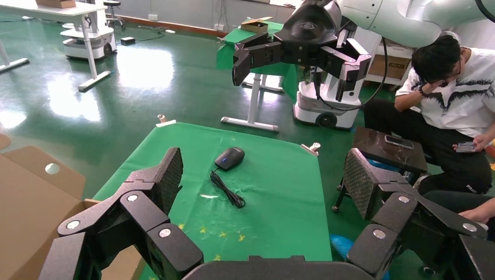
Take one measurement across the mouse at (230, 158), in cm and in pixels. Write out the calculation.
Physical span: about 5.7 cm
Endpoints: (223, 151), (236, 164)
Span in pixels = sqrt((236 - 223)^2 + (164 - 151)^2) = 18 px
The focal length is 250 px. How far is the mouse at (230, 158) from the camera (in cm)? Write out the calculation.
Distance = focal length * physical span / span in pixels = 250 * 5.7 / 18 = 79.2 cm
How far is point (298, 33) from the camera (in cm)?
28.5
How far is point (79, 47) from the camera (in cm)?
291.6
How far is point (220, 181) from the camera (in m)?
0.691
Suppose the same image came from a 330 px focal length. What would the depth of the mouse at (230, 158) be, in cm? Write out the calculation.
Distance = focal length * physical span / span in pixels = 330 * 5.7 / 18 = 104.5 cm
